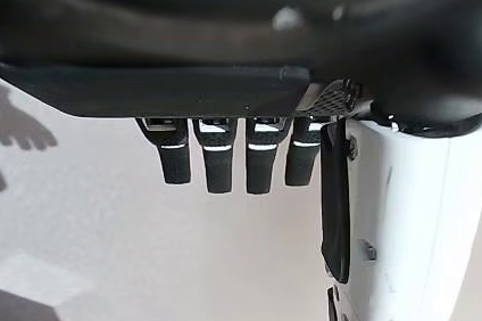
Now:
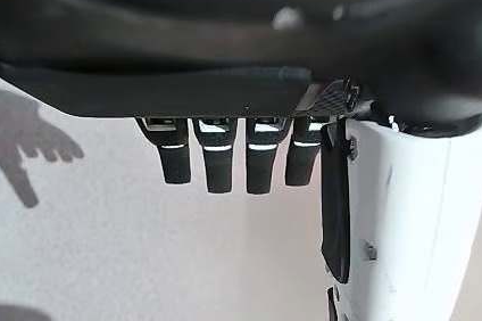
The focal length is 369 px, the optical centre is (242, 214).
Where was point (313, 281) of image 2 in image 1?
[279, 204]
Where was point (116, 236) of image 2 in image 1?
[63, 149]
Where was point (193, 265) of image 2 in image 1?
[152, 183]
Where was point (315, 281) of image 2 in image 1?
[281, 204]
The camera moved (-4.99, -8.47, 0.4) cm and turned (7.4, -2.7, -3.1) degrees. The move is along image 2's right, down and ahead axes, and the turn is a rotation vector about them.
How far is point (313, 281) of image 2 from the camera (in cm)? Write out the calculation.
Same point in image 1: (279, 204)
Lens distortion: small
With the camera's turn undone = (279, 204) rotated by (-7.4, 2.7, 3.1) degrees = (296, 254)
Parallax in y = 254 - 281 = -27 px
Pixels from centre = 254 - 214 = 40 px
Depth = (focal length * move down - pixels from centre * move ahead) / parallax = (369 * (-8.47) - 40 * 0.4) / (-27) = (-3125.43 - 16) / (-27) = -3141.43 / (-27) = 116.3 cm
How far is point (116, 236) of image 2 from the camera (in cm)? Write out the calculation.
Same point in image 1: (63, 149)
Lens distortion: small
With the camera's turn undone = (63, 149) rotated by (-7.4, 2.7, 3.1) degrees = (89, 189)
Parallax in y = 189 - 236 = -47 px
Pixels from centre = 189 - 214 = -25 px
Depth = (focal length * move down - pixels from centre * move ahead) / parallax = (369 * (-8.47) - (-25) * 0.4) / (-47) = (-3125.43 - (-10)) / (-47) = -3115.43 / (-47) = 66.3 cm
